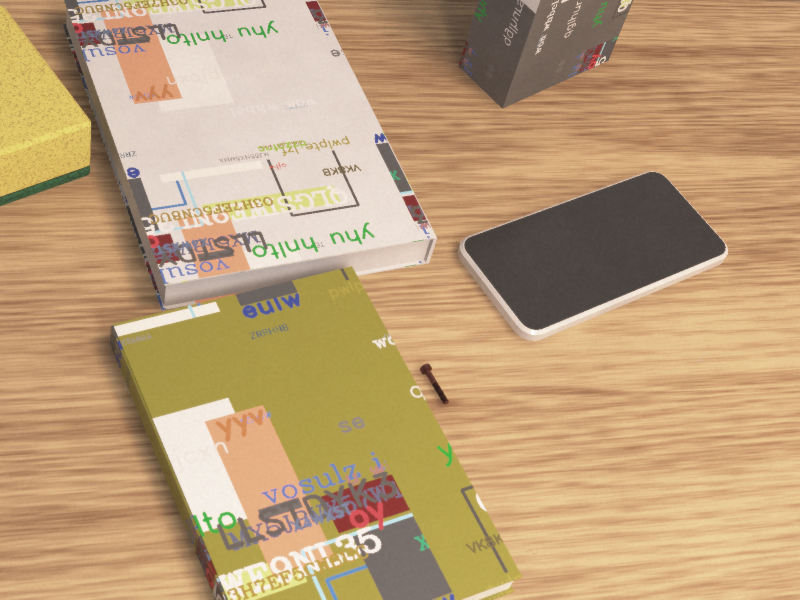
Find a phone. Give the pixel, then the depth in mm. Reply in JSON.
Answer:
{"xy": [590, 254], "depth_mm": 723}

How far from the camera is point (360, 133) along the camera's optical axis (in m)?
0.73

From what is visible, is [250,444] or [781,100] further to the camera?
[781,100]

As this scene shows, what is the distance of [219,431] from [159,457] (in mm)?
29

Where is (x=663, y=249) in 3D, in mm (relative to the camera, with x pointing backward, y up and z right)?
(-736, 27, 143)

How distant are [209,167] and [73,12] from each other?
13.2 centimetres

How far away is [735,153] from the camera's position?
81.0cm

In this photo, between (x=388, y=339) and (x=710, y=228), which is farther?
(x=710, y=228)

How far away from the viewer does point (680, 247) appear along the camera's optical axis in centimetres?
74.0

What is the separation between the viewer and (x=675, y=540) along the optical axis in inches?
24.83

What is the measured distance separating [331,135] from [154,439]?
206 millimetres

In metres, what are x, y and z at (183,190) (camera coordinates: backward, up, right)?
(-0.677, 0.055, -0.108)

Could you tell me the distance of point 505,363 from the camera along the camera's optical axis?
0.68 metres

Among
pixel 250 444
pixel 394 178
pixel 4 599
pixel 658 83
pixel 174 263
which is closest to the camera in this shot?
pixel 4 599

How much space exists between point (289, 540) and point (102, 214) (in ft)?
0.69

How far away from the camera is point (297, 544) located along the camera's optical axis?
22.60 inches

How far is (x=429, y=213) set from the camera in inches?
28.74

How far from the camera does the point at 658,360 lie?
0.70 m

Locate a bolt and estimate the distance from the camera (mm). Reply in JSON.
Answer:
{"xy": [434, 383], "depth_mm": 655}
